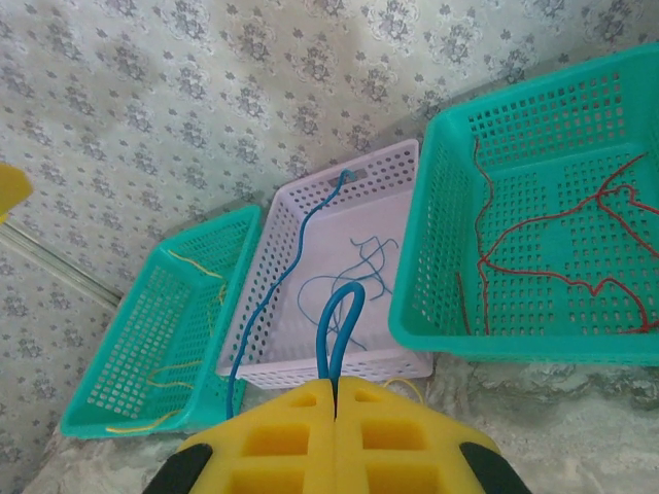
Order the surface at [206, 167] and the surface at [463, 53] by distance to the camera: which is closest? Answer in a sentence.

I'd say the surface at [463, 53].

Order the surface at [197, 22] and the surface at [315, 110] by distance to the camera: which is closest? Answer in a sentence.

I'd say the surface at [197, 22].

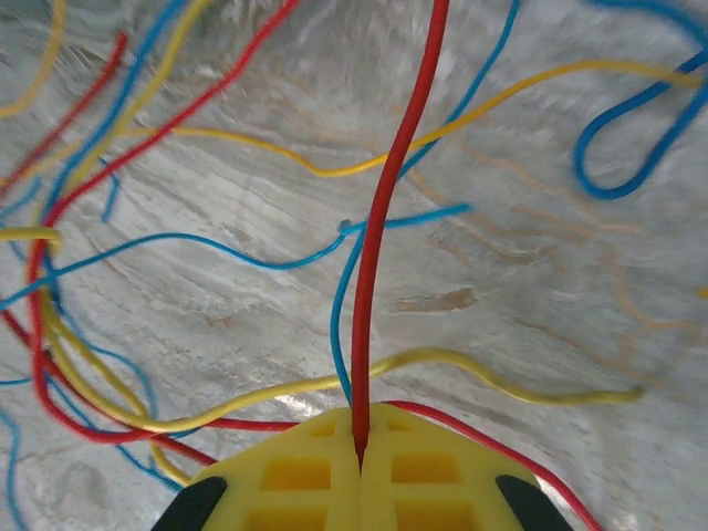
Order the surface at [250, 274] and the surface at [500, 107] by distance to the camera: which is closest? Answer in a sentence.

I'd say the surface at [500, 107].

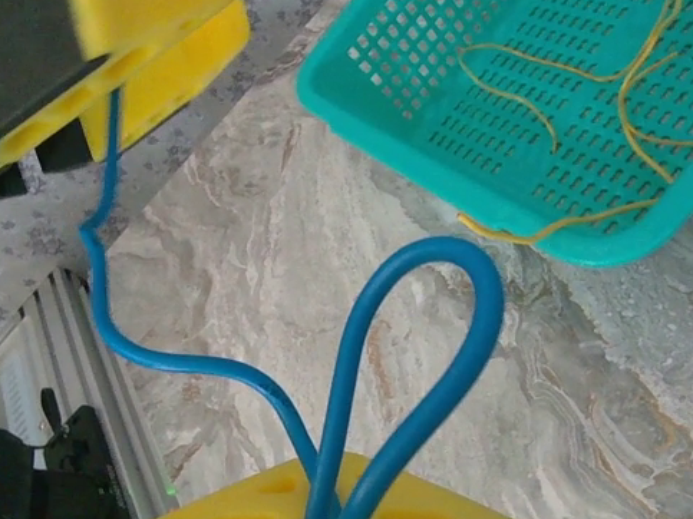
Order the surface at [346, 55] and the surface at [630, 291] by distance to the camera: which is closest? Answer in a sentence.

I'd say the surface at [630, 291].

